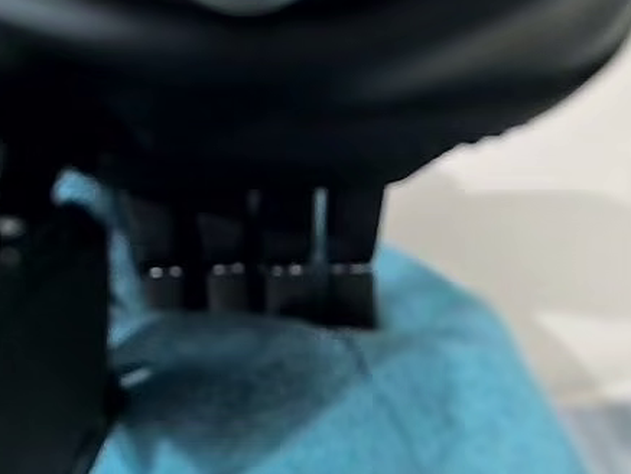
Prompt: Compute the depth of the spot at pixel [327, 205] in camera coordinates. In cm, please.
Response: 10.7 centimetres

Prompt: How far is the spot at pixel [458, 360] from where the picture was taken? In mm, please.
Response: 111 millimetres

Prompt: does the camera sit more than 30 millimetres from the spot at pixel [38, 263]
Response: Yes

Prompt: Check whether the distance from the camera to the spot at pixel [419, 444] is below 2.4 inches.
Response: No

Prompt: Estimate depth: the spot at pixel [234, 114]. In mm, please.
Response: 63 millimetres

